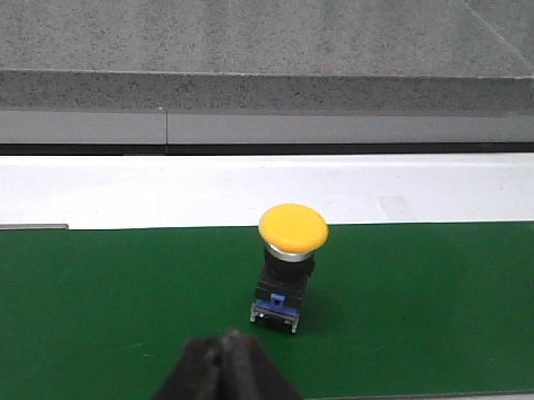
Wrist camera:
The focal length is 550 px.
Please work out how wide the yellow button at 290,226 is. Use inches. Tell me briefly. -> Something like 1.5 inches.
